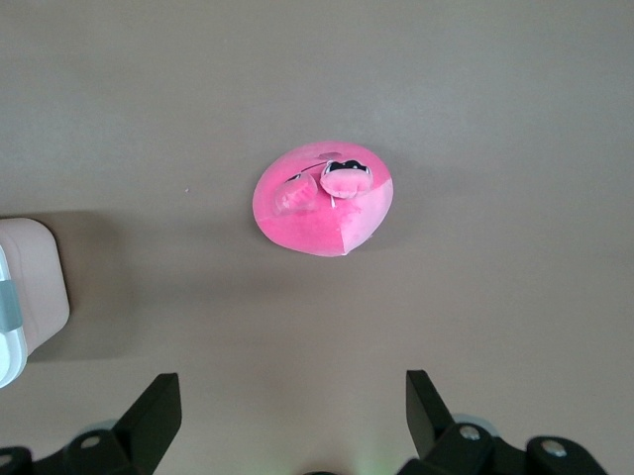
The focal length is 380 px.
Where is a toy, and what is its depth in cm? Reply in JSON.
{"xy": [322, 198], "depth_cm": 43.3}
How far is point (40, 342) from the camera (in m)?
0.556
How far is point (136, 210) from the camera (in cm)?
60.2
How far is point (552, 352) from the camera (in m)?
0.628
